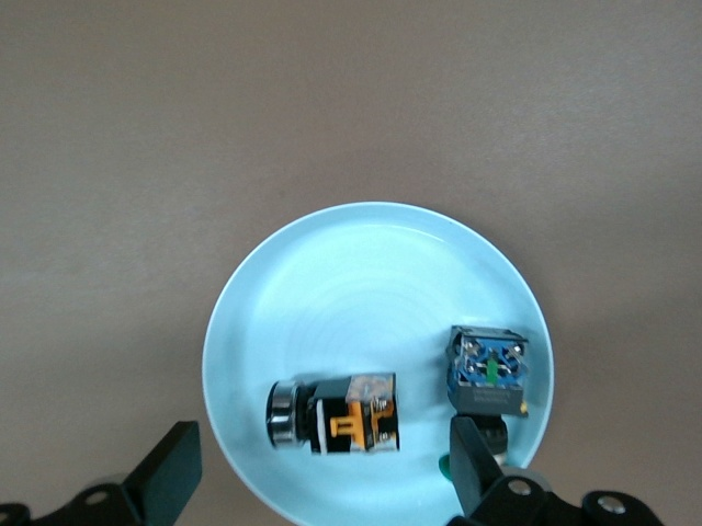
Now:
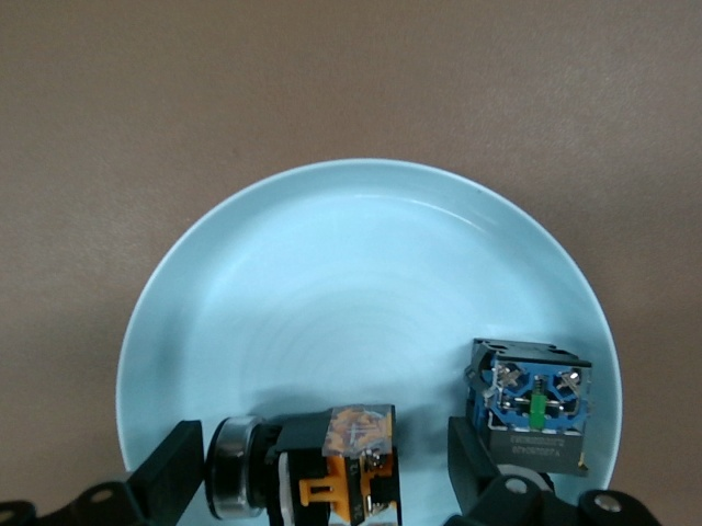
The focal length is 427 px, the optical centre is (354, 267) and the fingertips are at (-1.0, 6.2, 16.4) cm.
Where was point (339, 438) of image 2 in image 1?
[356, 392]
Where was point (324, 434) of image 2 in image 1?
[346, 389]
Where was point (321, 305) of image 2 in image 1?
[342, 302]
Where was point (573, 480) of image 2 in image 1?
[518, 421]
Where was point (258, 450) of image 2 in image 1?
[301, 402]
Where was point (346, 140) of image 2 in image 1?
[358, 186]
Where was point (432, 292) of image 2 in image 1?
[421, 292]
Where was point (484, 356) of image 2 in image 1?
[456, 336]
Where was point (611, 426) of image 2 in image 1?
[545, 386]
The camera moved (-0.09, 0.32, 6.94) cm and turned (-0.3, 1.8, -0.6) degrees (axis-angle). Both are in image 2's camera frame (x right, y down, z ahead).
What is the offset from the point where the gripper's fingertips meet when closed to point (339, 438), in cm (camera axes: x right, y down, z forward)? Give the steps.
In image 1: (356, 392)
Lens distortion: small
With the camera's turn undone = (356, 392) rotated by (0.3, -1.8, 0.6) degrees = (341, 390)
Parallax in y = 390 - 438 = -48 px
Pixels from centre = 390 - 267 = 123 px
Depth = (focal length * move down - pixels from centre * move ahead) / parallax = (427 * 0.32 - 123 * 6.94) / (-48) = (136.64 - 853.62) / (-48) = -716.98 / (-48) = 14.9 cm
Right of the camera = (x - centre x) * depth / focal length = (339 - 354) * 14.9 / 427 = -0.5 cm
Down from the camera = (y - centre y) * depth / focal length = (438 - 267) * 14.9 / 427 = 6.0 cm
Offset = (right, down, depth) - fingertips = (-0.5, 6.0, 14.9) - (-1.0, 6.2, 16.4) = (0.5, -0.2, -1.5) cm
If I closed now, would that point be between the fingertips? yes
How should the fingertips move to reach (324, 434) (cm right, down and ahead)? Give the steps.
In image 1: (346, 389)
Lens distortion: small
With the camera's turn undone = (346, 389) rotated by (0.3, -1.8, 0.6) degrees = (331, 387)
Parallax in y = 387 - 434 = -47 px
Pixels from centre = 387 - 267 = 120 px
Depth = (focal length * move down - pixels from centre * move ahead) / parallax = (427 * 0.32 - 120 * 6.94) / (-47) = (136.64 - 832.8) / (-47) = -696.16 / (-47) = 14.8 cm
Right of the camera = (x - centre x) * depth / focal length = (324 - 354) * 14.8 / 427 = -1.0 cm
Down from the camera = (y - centre y) * depth / focal length = (434 - 267) * 14.8 / 427 = 5.8 cm
Offset = (right, down, depth) - fingertips = (-1.0, 5.8, 14.8) - (-1.0, 6.2, 16.4) = (0.0, -0.4, -1.6) cm
If I closed now, would that point be between the fingertips? yes
